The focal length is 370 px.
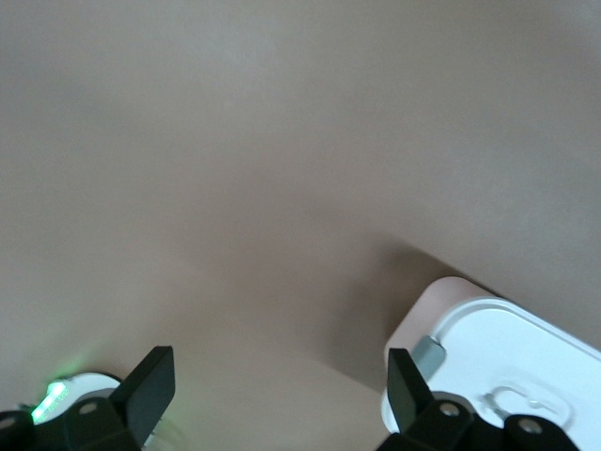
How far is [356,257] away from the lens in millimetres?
569

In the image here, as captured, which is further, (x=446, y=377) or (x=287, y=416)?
(x=287, y=416)

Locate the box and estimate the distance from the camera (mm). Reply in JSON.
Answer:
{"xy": [507, 367], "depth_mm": 447}

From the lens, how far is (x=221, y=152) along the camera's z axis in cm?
53.6

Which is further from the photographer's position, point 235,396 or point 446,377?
point 235,396

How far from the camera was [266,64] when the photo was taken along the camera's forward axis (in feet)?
1.648

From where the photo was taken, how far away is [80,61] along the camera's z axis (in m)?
0.510

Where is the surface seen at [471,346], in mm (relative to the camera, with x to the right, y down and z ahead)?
(204, 141, 437)

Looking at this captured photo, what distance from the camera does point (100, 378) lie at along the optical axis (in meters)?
0.637

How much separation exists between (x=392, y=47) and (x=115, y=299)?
1.897 ft

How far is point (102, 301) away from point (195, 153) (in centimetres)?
30.1

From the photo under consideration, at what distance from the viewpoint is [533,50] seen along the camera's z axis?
0.484m

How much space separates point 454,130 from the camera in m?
0.515

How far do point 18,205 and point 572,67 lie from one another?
0.837 meters

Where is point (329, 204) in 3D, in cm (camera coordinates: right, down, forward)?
(3.9, -3.8, 54.9)

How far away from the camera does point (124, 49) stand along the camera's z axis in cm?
50.4

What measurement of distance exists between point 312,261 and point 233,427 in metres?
0.355

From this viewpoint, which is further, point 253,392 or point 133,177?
point 253,392
